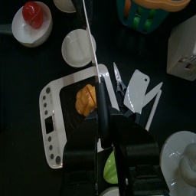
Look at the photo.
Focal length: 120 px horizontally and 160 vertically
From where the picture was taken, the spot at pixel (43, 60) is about 35.4 centimeters away.
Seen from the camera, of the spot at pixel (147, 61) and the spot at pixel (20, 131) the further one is the spot at pixel (147, 61).
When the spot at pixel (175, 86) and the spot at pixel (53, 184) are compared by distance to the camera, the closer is the spot at pixel (53, 184).
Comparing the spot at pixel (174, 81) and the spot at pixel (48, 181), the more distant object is the spot at pixel (174, 81).
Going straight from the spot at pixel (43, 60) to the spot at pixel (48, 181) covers 24.6 centimeters.
